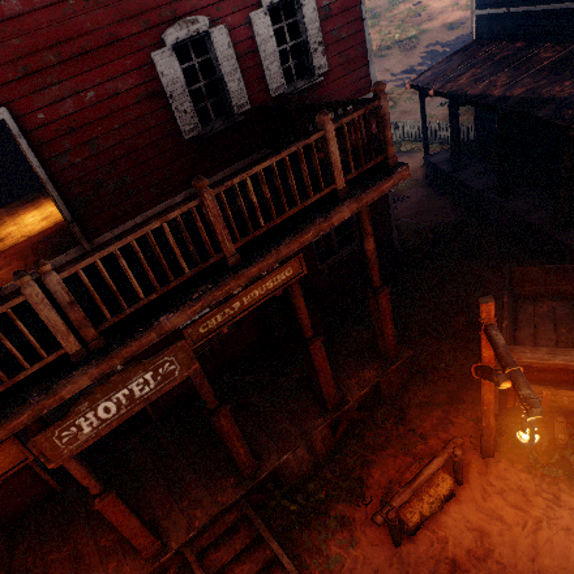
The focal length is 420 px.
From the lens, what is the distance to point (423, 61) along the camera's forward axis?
103 feet

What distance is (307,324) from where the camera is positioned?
6.92 m

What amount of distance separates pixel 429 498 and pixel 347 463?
1.69 meters

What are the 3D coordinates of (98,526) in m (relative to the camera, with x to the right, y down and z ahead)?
(-3.40, 4.32, 6.90)

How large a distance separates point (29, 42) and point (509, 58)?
474 inches

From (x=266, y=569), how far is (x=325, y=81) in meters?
9.22

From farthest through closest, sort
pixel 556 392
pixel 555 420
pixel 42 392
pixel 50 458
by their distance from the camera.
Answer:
pixel 555 420 > pixel 556 392 > pixel 50 458 > pixel 42 392

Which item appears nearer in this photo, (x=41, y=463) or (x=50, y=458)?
(x=50, y=458)

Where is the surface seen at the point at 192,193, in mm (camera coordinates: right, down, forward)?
(-1828, -1732, 7961)

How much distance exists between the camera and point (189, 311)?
489cm

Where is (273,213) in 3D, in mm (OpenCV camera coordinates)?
(-202, -913, 5430)

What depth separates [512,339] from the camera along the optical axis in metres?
8.07

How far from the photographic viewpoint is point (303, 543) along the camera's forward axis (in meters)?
6.82

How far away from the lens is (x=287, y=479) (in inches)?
295

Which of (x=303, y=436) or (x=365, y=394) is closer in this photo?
(x=303, y=436)

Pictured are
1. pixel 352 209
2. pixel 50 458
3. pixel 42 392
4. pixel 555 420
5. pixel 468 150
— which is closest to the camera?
pixel 42 392

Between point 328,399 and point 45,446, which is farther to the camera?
point 328,399

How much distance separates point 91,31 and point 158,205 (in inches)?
106

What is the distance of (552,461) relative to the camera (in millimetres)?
7023

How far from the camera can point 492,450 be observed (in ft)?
23.8

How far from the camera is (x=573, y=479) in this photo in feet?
22.2

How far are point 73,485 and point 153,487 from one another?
190 cm

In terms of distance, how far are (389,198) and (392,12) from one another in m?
34.2
